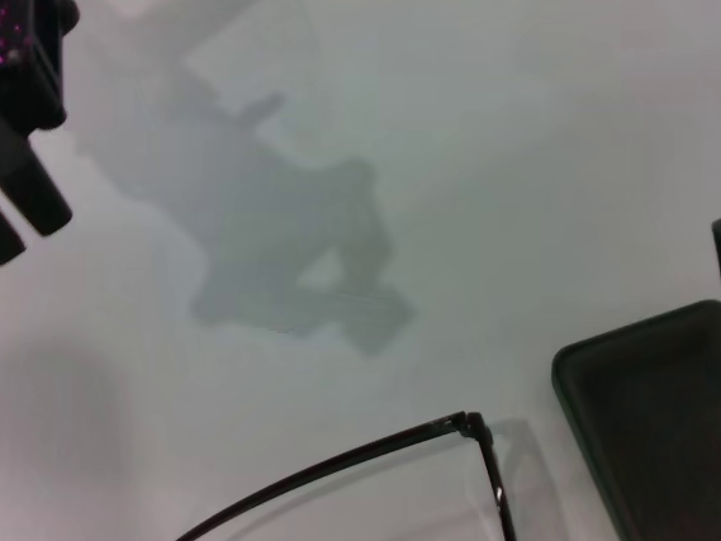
> Give me the range from the camera to the spot at pixel x=190, y=190.
approx. 349 millimeters
> From the camera, how far is the spot at pixel x=176, y=473?
approx. 289 millimeters
> Could you check if the spot at pixel x=61, y=283 is closer to the camera than 400 millimeters?
yes
> Quick one: depth of the spot at pixel x=240, y=499?
approx. 281 millimeters
> Depth estimate for the spot at pixel x=454, y=193, please.
approx. 323 millimeters
> At what distance from the camera does the spot at pixel x=319, y=254 appear?
approx. 320 millimeters
> 600 millimeters: is the spot at pixel x=351, y=389 farther than that from the camera?
no
> The spot at pixel x=240, y=499 from the spot at pixel x=190, y=190, distance?
approx. 141 millimeters
